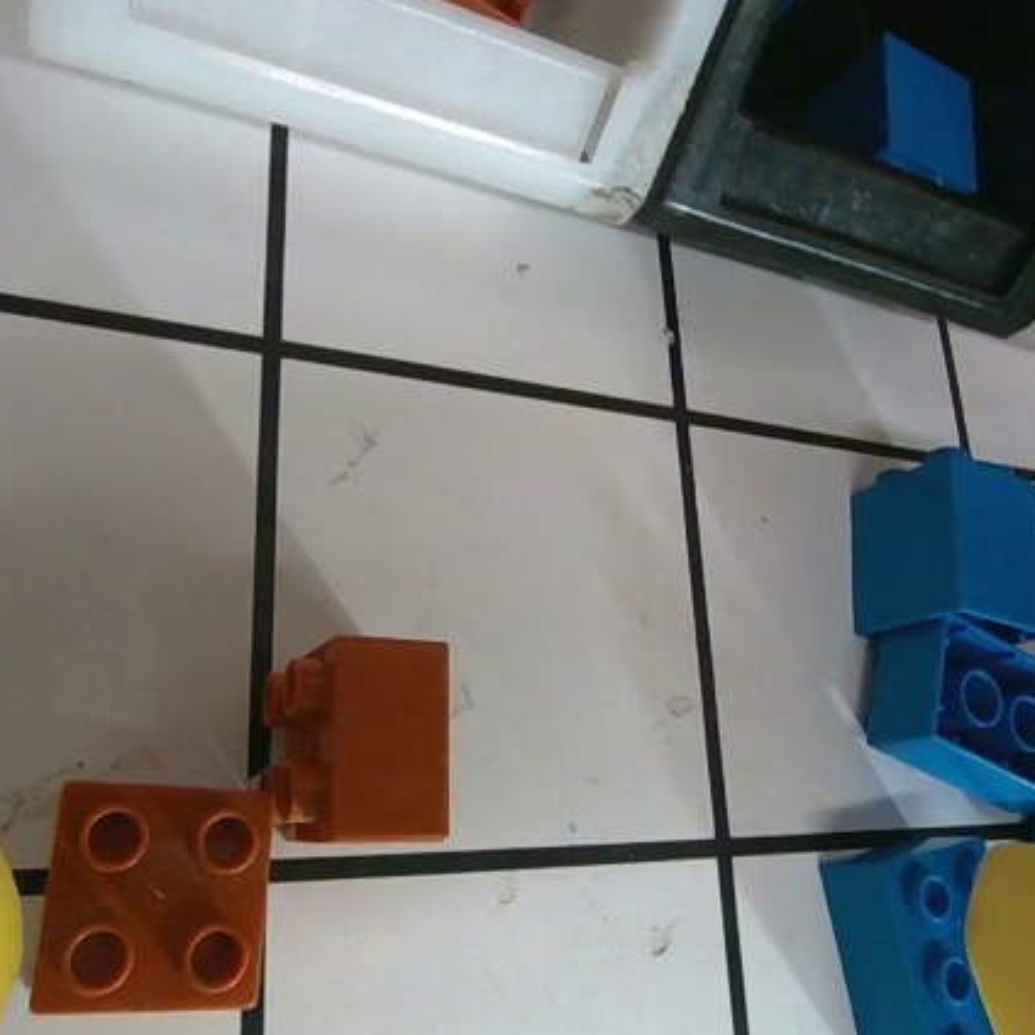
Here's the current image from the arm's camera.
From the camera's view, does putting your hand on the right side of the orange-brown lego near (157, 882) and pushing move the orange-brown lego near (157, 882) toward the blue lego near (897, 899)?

no

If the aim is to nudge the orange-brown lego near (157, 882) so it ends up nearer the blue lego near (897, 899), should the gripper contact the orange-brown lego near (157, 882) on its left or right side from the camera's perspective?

left

